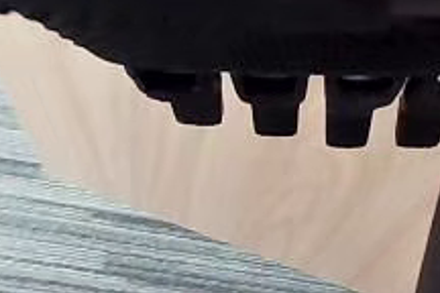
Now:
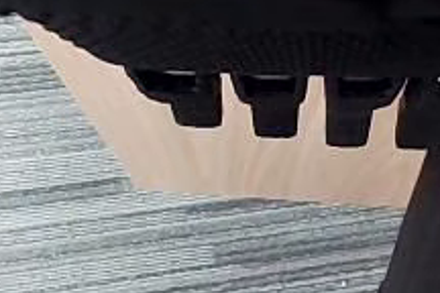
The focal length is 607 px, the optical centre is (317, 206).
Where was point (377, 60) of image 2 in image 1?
on the gripper
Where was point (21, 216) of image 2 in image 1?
out of view
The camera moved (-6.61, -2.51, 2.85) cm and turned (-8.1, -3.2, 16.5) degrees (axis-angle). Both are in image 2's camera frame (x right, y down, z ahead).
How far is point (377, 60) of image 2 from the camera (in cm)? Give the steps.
Match in image 1: it moves with the camera, so can't triangulate
Estimated depth ~ 6.7 cm
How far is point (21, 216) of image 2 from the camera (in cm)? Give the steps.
Match in image 1: out of view, so can't triangulate
Estimated depth ~ 58.2 cm
